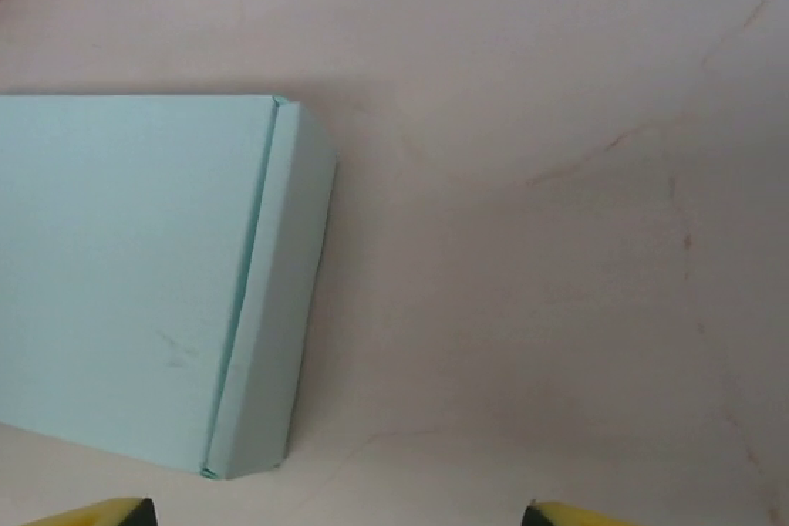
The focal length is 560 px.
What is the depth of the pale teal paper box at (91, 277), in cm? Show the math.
Actual span ~ 10.2 cm
Edge pixels: (63, 439), (123, 97)
Span in pixels = sqrt((123 - 63)**2 + (439 - 97)**2) = 347 px
Distance from the camera = focal length * actual span / span in pixels = 560 * 10.2 / 347 = 16.5 cm
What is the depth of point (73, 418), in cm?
15.6
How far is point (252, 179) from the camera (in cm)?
14.9
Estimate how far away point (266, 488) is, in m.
0.180
